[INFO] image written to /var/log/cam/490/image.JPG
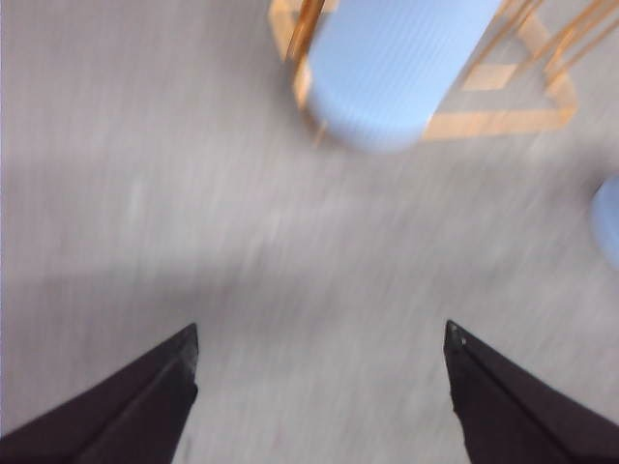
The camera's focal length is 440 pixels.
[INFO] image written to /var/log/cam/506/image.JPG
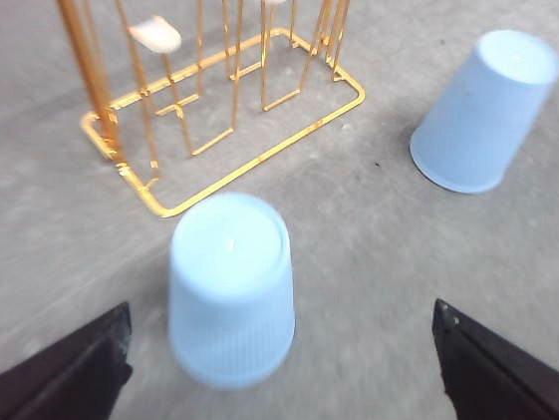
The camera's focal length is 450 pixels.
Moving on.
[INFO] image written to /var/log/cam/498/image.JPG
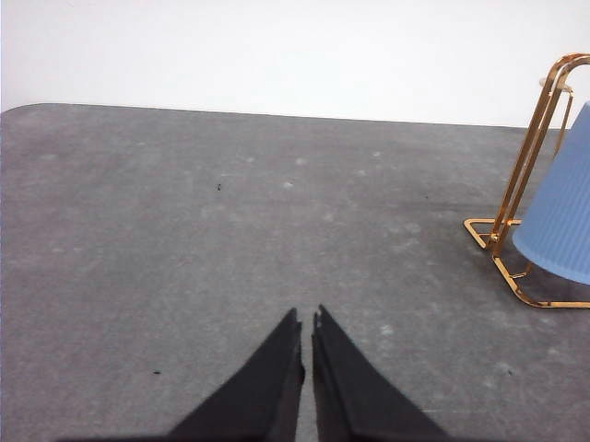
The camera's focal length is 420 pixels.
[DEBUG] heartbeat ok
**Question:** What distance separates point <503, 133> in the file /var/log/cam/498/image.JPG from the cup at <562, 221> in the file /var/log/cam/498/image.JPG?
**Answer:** Roughly 466 mm

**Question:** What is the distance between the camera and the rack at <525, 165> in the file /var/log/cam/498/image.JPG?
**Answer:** Roughly 338 mm

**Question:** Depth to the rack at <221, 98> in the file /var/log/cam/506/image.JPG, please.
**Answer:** Roughly 426 mm

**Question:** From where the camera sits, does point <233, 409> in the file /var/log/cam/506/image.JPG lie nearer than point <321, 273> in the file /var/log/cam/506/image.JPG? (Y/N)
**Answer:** Y

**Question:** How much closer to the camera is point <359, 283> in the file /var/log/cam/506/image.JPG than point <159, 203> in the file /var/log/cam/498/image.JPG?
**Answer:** 91 mm

